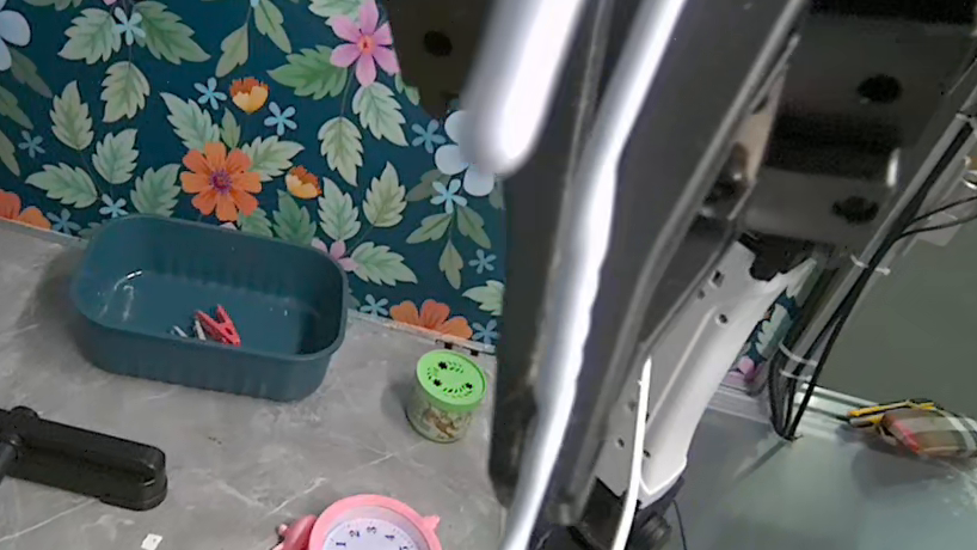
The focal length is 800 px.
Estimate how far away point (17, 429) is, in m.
0.63
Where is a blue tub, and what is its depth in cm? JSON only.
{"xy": [157, 272], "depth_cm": 85.0}
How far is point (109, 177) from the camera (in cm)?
89.8
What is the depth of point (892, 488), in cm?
87.6
